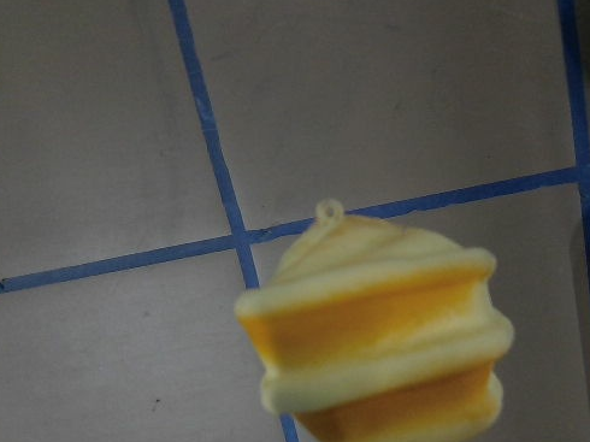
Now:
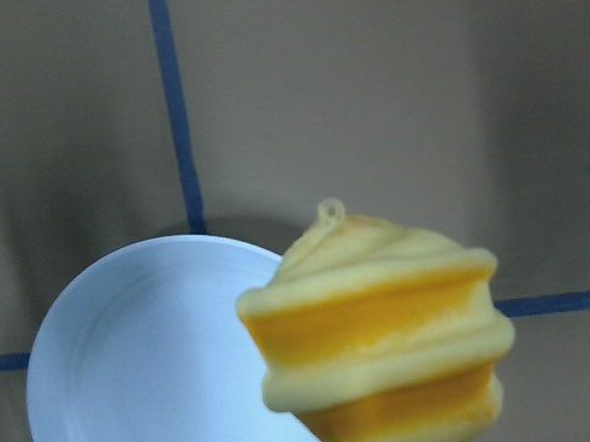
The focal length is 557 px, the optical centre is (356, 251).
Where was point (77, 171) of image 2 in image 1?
out of view
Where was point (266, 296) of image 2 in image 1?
moved
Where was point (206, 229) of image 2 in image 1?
out of view
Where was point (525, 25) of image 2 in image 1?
[90, 49]
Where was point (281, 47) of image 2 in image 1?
out of view
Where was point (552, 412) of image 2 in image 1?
[176, 337]
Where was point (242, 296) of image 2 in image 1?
moved
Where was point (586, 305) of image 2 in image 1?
[182, 255]
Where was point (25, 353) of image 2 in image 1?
out of view
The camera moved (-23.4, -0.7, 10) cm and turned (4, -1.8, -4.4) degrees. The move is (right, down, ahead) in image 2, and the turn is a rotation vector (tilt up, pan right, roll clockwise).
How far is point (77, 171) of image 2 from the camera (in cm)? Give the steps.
Same point in image 1: out of view, so can't triangulate
Depth ≈ 30.3 cm
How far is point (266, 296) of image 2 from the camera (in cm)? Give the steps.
Same point in image 1: it moved, so can't triangulate
Depth ≈ 12.0 cm
